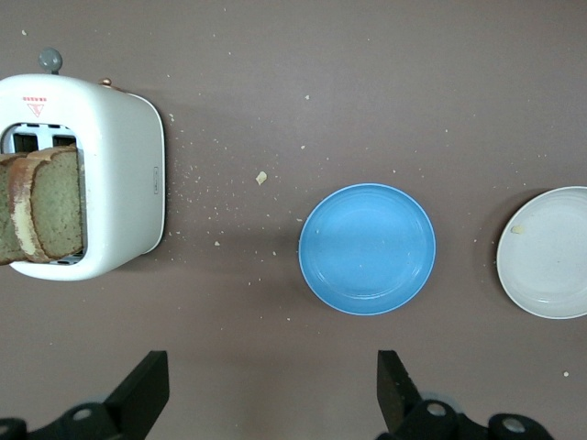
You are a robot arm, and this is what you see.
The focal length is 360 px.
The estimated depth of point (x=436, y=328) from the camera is 56.0 cm.
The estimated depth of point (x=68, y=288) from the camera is 56.5 cm.
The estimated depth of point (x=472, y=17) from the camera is 47.7 cm.
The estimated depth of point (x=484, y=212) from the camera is 52.3 cm.
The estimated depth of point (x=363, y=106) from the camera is 50.2 cm.
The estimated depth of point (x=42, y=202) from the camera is 32.3 cm.
